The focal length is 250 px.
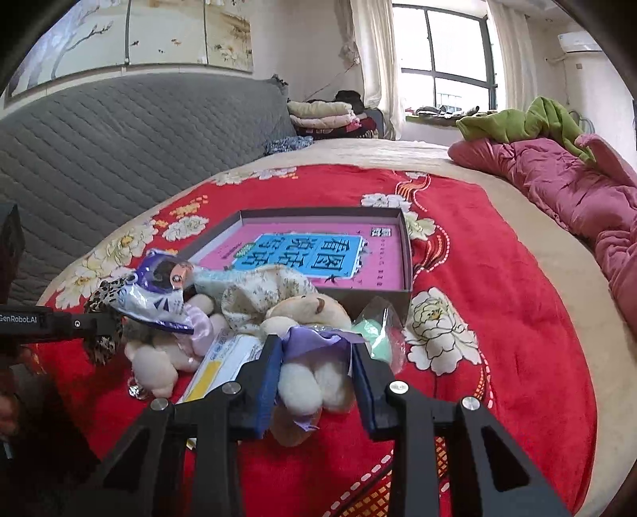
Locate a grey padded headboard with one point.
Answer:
(119, 131)

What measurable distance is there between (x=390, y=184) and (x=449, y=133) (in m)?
2.511

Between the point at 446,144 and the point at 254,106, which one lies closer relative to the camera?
the point at 254,106

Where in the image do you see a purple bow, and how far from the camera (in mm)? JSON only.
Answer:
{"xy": [307, 330], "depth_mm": 118}

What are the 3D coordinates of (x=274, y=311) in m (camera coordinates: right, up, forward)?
(-0.028, -0.022, 0.163)

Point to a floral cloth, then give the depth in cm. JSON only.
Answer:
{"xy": [262, 290], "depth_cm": 19.0}

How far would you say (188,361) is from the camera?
181 mm

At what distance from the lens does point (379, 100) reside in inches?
79.44

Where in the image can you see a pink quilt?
(577, 191)

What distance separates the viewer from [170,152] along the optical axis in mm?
706

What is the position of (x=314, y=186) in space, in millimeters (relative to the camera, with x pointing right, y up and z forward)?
(-5, 224, 568)

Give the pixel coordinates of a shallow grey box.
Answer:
(406,255)

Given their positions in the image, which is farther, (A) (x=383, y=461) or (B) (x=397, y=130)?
(B) (x=397, y=130)

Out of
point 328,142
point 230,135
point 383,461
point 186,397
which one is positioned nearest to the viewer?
point 383,461

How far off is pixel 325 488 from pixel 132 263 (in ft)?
1.551

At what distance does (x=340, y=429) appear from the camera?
0.462 ft

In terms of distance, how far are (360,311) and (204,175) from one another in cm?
97.0

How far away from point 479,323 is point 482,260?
0.120 metres

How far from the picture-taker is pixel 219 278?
0.686 ft

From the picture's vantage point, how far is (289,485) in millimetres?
109

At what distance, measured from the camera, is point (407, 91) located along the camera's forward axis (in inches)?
96.25

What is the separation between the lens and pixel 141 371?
15.5 cm
